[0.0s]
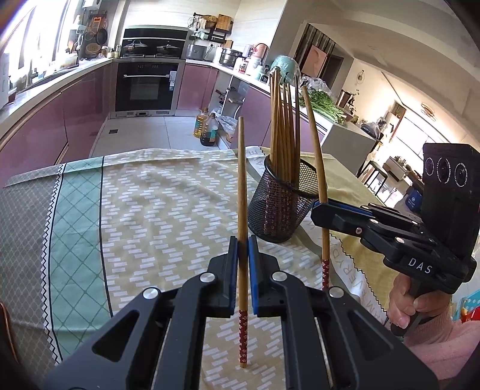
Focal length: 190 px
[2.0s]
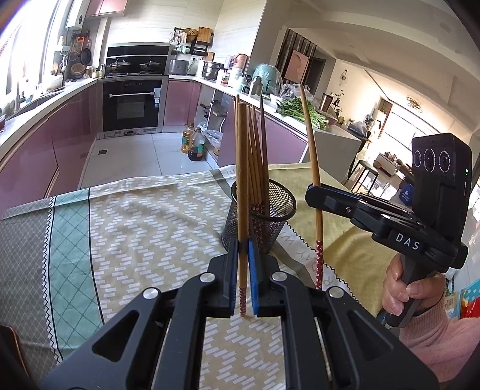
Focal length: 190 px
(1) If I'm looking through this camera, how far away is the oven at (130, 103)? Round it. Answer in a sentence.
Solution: I'd say 1.75m.
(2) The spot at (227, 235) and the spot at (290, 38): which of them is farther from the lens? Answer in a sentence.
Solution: I think the spot at (290, 38).
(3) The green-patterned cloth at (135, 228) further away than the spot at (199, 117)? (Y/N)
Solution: N.
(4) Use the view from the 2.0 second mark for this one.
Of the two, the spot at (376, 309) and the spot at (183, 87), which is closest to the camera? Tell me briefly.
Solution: The spot at (376, 309), I think.
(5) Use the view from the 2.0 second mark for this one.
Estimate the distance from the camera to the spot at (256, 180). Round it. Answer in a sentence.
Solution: The spot at (256, 180) sits about 0.26m away.
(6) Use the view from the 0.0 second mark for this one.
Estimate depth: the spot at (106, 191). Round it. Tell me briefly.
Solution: 0.22m, roughly.
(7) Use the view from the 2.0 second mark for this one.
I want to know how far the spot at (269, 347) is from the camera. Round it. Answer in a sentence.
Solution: Its depth is about 0.16m.
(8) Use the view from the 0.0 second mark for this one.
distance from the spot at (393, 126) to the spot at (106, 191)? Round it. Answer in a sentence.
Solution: They're about 7.58m apart.
